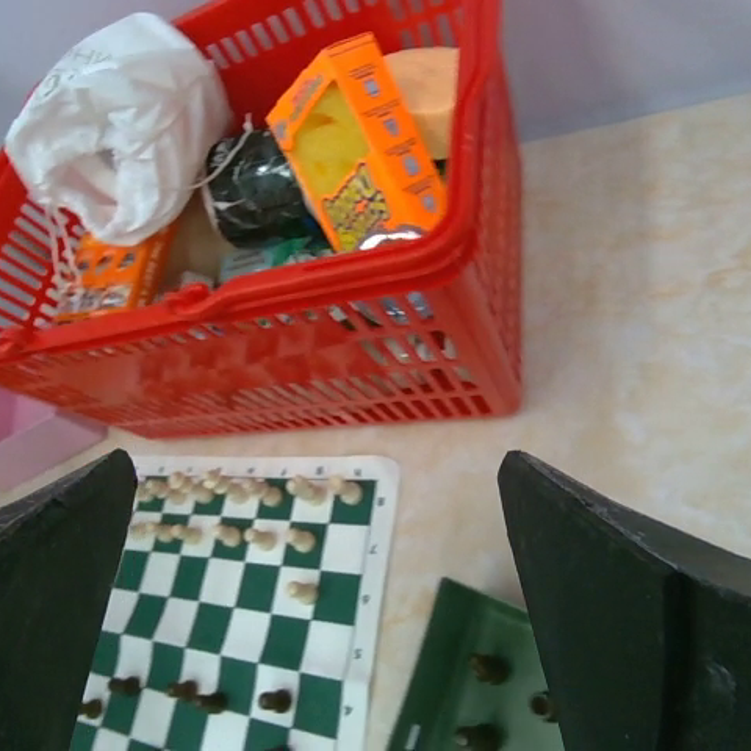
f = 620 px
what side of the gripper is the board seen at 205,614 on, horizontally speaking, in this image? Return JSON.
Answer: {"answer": "left"}
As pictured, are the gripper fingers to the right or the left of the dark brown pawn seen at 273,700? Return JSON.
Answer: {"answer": "right"}
